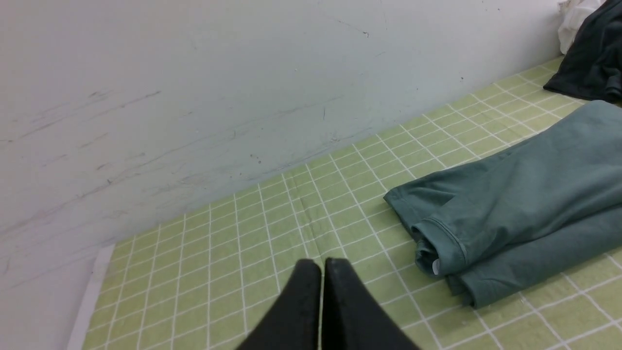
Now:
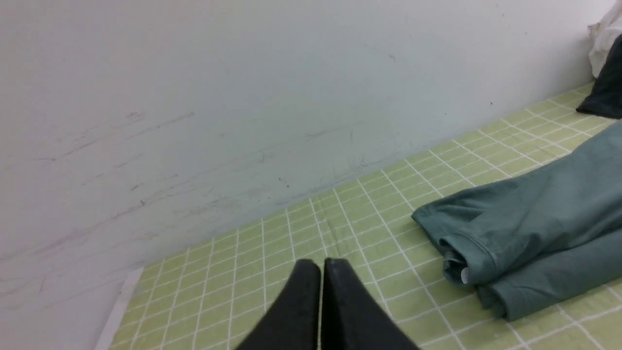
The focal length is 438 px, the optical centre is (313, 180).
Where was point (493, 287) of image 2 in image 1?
[462, 277]
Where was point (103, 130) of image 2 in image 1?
[64, 107]
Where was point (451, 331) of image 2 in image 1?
[422, 318]
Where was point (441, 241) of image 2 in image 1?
[413, 228]
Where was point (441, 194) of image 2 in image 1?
[412, 174]
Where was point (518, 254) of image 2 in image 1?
[486, 246]
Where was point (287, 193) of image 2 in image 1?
[259, 169]
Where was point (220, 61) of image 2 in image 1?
[188, 36]
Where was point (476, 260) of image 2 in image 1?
[447, 252]
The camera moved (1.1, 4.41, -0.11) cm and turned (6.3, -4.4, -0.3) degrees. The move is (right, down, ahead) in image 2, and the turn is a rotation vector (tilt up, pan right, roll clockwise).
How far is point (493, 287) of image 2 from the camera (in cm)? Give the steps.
In image 1: (462, 277)
Lens distortion: small
Without the rotation = (462, 277) rotated by (-6.3, 4.4, 0.3) degrees = (505, 334)
Disparity in y = 334 − 287 = 47 px
Pixels from centre = 334 − 180 = 154 px
Depth = (focal length × move down − pixels from centre × move ahead) ÷ disparity = (438 × 4.41 − 154 × (-0.11)) ÷ 47 = (1931.58 − (-16.94)) ÷ 47 = 1948.52 ÷ 47 = 41.5 cm
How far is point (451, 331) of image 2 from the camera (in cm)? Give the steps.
In image 1: (422, 318)
Lens distortion: small
Without the rotation = (422, 318) rotated by (-6.3, 4.4, 0.3) degrees = (463, 378)
Disparity in y = 378 − 331 = 47 px
Pixels from centre = 378 − 180 = 198 px
Depth = (focal length × move down − pixels from centre × move ahead) ÷ disparity = (438 × 4.41 − 198 × (-0.11)) ÷ 47 = (1931.58 − (-21.78)) ÷ 47 = 1953.36 ÷ 47 = 41.6 cm
